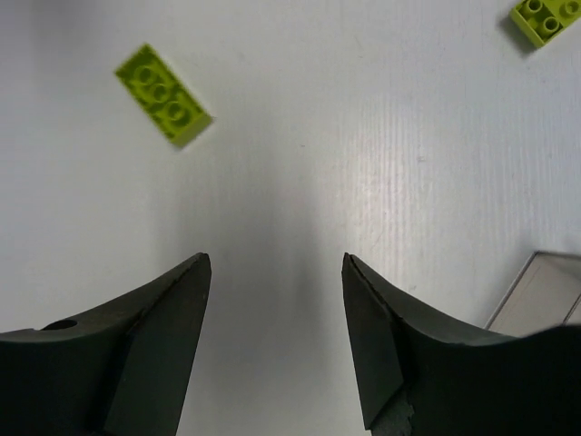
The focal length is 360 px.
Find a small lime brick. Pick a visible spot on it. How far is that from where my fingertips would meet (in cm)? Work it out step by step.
Where the fingertips would meet: pixel (275, 263), depth ≈ 14.9 cm
Small lime brick: pixel (148, 79), depth ≈ 24.1 cm
Ahead = object depth - fingertip depth = 24.1 - 14.9 = 9.2 cm
Right of the fingertips ≈ -9.1 cm
Down from the fingertips ≈ -11.5 cm
Distance = √(ahead² + right² + down²) = √(9.2² + (-9.1)² + (-11.5)²) = 17.3 cm
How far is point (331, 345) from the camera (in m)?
0.255
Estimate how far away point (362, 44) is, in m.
0.249
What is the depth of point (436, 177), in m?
0.247
